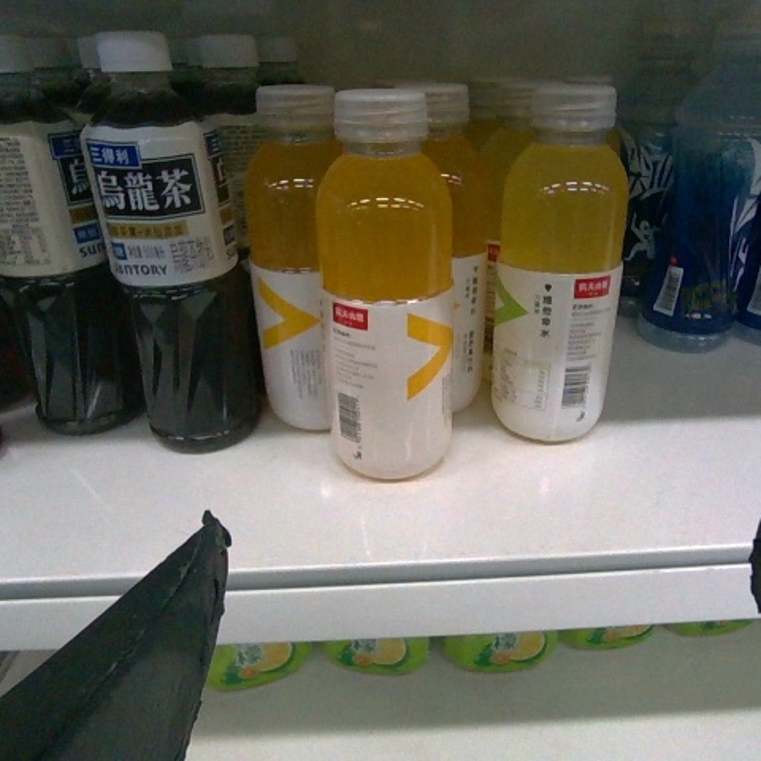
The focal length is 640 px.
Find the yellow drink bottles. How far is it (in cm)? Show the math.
Pixel: (386, 287)
Edge pixels: (380, 88), (389, 478)
Size in the image = √((389 - 380)² + (478 - 88)²) = 390 px
Physical size ≈ 18.2 cm
Distance from the camera = focal length · physical size / size in the image = 640 · 18.2 / 390 = 29.9 cm
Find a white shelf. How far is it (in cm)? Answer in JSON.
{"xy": [543, 555], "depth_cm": 29.0}
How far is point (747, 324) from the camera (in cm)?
48.7
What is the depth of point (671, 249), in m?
0.457
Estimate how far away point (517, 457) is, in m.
0.354
